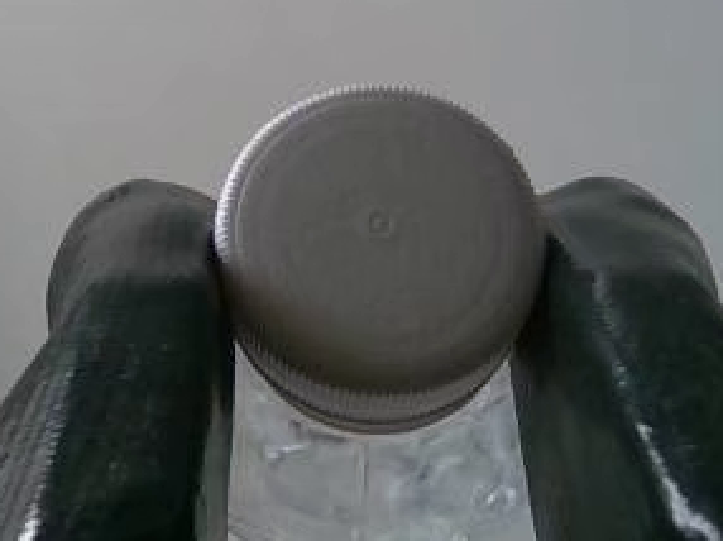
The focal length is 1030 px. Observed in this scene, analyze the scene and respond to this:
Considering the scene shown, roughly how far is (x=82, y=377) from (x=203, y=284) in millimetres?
17

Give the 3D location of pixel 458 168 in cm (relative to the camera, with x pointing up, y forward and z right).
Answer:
(0.9, 9.0, 0.8)

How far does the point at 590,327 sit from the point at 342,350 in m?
0.020

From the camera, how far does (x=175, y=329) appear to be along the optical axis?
2.88 inches

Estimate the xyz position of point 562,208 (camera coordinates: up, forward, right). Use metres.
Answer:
(0.006, 0.093, 0.018)

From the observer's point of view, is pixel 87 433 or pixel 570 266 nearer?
pixel 87 433

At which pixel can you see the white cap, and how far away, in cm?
[377,246], 8.7 cm

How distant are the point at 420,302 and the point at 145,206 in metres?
0.027

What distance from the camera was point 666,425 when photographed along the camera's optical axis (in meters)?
0.066

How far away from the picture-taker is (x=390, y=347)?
0.085 metres

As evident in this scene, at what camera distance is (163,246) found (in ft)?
0.277

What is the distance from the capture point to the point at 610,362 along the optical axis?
7.3 cm

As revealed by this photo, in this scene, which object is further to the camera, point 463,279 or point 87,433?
point 463,279

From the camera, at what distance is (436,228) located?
0.287 feet

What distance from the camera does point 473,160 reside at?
9.0 cm

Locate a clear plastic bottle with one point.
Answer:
(377,476)

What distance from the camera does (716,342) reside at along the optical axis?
7.2 centimetres

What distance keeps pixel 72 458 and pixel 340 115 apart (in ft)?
0.143

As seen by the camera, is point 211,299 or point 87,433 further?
point 211,299
